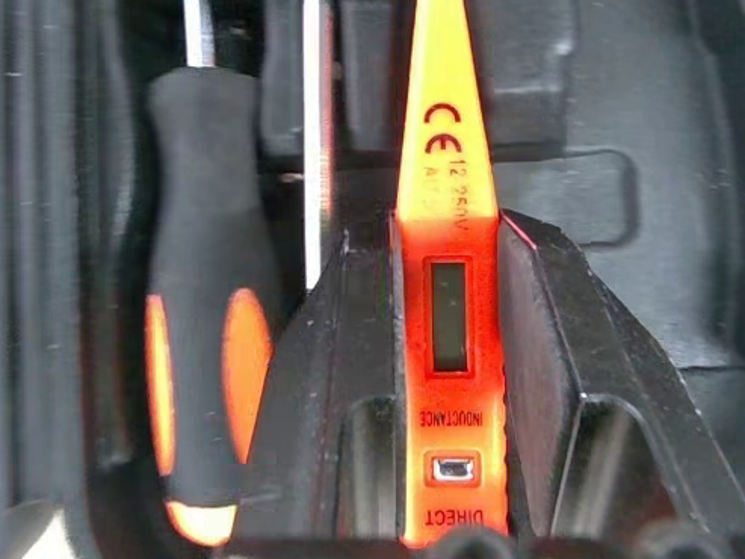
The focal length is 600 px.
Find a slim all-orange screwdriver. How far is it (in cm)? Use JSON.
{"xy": [434, 198], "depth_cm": 9.5}
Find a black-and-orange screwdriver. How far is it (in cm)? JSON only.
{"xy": [200, 319], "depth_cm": 10.0}
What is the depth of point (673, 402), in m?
0.06
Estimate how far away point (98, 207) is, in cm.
10.2
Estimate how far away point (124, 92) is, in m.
0.10
